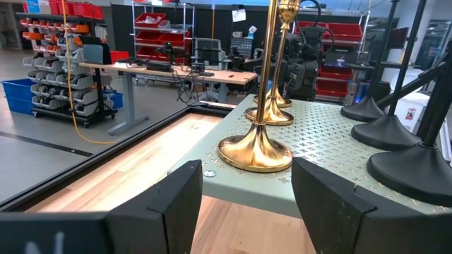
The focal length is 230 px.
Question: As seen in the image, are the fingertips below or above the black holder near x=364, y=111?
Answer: below

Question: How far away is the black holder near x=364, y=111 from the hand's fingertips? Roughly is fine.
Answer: 307 millimeters

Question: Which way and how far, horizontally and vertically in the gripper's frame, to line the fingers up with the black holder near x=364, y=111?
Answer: right by 195 millimeters, down by 37 millimeters

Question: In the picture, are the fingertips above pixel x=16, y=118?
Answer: no

